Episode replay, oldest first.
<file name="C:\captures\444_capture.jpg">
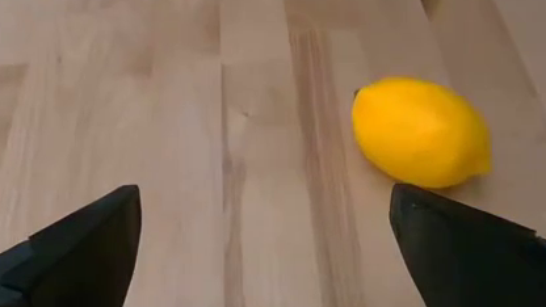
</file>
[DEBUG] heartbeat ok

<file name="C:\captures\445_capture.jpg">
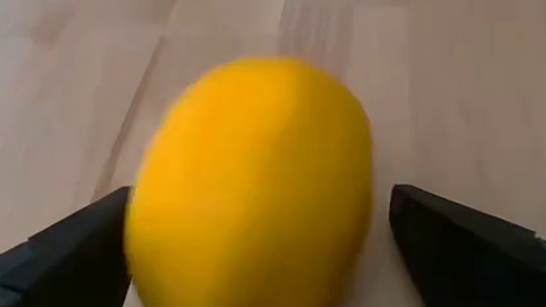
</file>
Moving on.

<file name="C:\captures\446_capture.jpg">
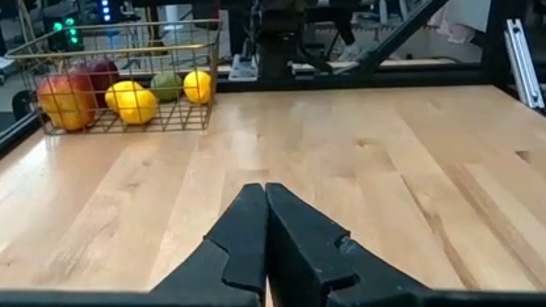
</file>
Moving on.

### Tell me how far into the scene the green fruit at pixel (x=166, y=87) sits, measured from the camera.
690 mm

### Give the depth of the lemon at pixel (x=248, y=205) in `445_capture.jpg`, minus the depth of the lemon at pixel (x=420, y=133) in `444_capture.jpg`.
-128 mm

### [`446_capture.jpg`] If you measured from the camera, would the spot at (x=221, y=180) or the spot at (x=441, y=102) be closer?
The spot at (x=221, y=180)

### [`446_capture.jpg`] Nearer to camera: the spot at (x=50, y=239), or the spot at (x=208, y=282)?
The spot at (x=208, y=282)

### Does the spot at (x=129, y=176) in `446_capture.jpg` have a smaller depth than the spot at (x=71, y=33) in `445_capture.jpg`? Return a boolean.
False

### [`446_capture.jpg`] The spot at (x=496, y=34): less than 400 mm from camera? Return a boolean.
False

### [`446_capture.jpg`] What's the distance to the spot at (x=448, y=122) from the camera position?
603 mm

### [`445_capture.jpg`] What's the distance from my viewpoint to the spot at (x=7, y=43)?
170 mm

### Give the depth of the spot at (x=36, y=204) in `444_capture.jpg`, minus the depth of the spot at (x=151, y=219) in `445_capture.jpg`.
154 mm

